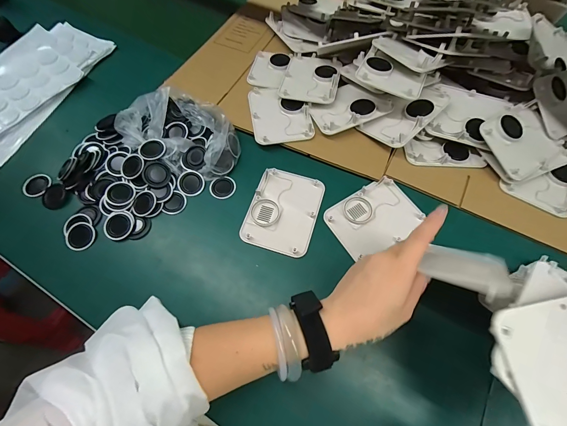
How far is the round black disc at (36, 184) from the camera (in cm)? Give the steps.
Opposite edges: (22, 185), (50, 185)
True size: about 4.4 cm
Apparent size = 50 - 22 = 28 px
Focal length: about 290 px
Depth = focal length * true size / apparent size = 290 * 4.4 / 28 = 45.6 cm
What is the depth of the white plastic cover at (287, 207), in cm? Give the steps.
Opposite edges: (294, 173), (270, 250)
True size: about 11.6 cm
Apparent size = sqrt((294 - 270)^2 + (250 - 173)^2) = 81 px
Depth = focal length * true size / apparent size = 290 * 11.6 / 81 = 41.5 cm
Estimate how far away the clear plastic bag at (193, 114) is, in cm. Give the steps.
Opposite edges: (132, 102), (236, 163)
True size: about 18.5 cm
Apparent size = sqrt((236 - 132)^2 + (163 - 102)^2) = 121 px
Depth = focal length * true size / apparent size = 290 * 18.5 / 121 = 44.3 cm
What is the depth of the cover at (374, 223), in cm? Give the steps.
Opposite edges: (338, 241), (408, 197)
True size: about 11.8 cm
Apparent size = sqrt((408 - 338)^2 + (241 - 197)^2) = 83 px
Depth = focal length * true size / apparent size = 290 * 11.8 / 83 = 41.2 cm
